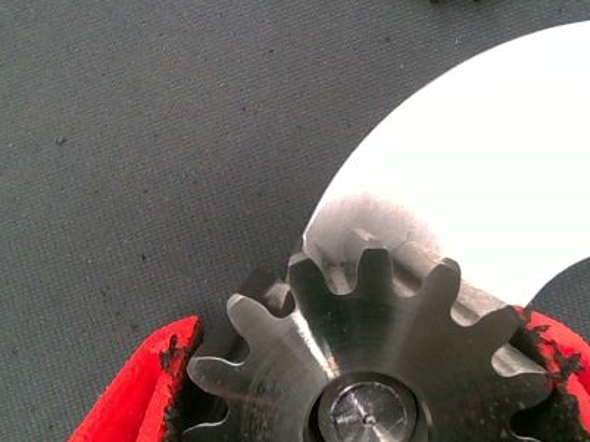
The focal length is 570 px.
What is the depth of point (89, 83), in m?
0.112
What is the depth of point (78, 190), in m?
0.112
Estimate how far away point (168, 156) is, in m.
0.113
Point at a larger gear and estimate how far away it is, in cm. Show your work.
Location: (365, 433)
Endpoints: (219, 398), (545, 398)
Apparent size = 545 − 219 = 326 px
Actual size ≈ 4.4 cm
Distance from the camera = focal length × actual size / apparent size = 570 × 4.4 / 326 = 7.7 cm
